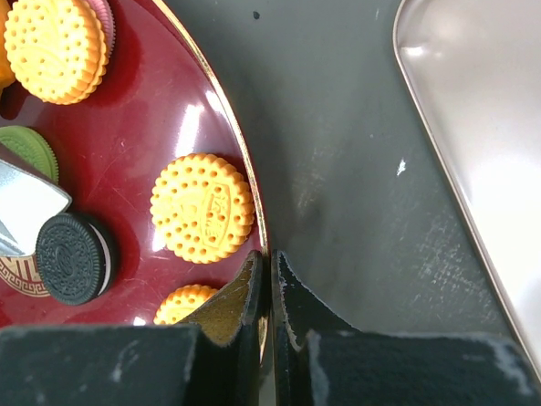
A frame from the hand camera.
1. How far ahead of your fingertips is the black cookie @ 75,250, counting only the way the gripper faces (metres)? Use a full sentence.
Along the tool axis, the black cookie @ 75,250 sits beyond the tool tip by 0.013 m.
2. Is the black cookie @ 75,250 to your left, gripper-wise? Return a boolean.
true
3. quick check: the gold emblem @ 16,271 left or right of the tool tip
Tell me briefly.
The gold emblem @ 16,271 lies to the gripper's left.
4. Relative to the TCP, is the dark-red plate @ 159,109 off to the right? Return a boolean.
false
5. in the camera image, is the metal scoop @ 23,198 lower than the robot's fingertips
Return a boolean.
False.
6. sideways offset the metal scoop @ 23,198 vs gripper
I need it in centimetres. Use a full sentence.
To line the gripper up with the metal scoop @ 23,198, it needs to move 11.6 cm left.
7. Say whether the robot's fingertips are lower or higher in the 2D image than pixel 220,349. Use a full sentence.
The robot's fingertips are higher in the 2D image.
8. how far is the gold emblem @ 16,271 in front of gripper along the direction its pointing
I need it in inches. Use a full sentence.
Along the tool axis, the gold emblem @ 16,271 sits beyond the tool tip by 0.9 in.
